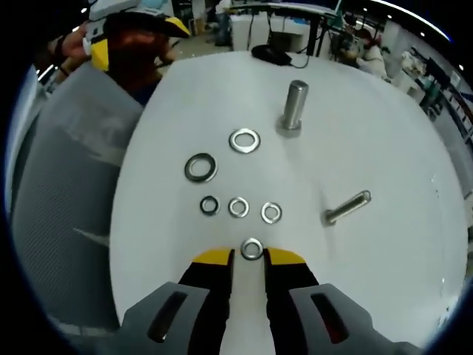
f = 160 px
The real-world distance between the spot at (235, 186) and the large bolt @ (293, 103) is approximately 10 cm.
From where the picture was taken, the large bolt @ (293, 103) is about 14 cm away.
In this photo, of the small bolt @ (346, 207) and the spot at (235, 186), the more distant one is the spot at (235, 186).
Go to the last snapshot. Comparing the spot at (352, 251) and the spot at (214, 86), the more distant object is the spot at (214, 86).
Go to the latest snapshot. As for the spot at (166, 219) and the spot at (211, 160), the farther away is the spot at (211, 160).
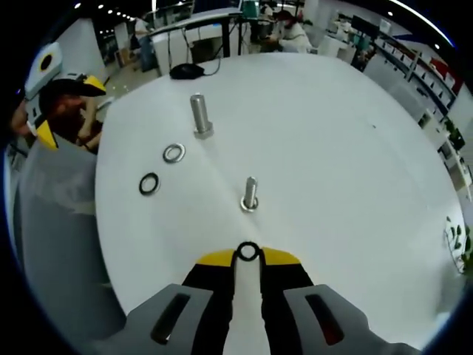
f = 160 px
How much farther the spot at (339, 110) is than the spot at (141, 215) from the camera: 12 cm.
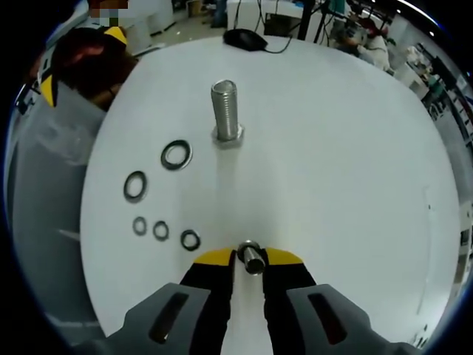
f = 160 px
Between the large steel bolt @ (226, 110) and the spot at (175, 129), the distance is 8 cm.
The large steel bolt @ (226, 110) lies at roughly 11 cm from the camera.
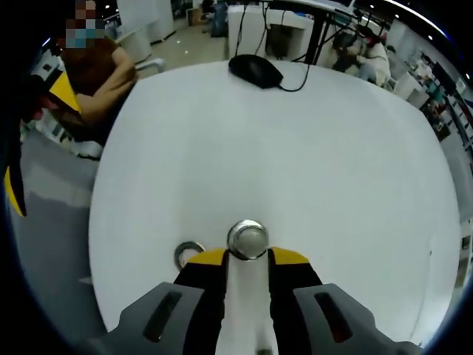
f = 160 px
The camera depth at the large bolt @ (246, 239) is 8 cm.
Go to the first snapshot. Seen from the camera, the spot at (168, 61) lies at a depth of 64 cm.
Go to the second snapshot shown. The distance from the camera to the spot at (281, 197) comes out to 19 cm.
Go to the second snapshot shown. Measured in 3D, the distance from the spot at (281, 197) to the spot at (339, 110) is 28 cm.
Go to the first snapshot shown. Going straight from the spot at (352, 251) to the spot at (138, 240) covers 22 cm.
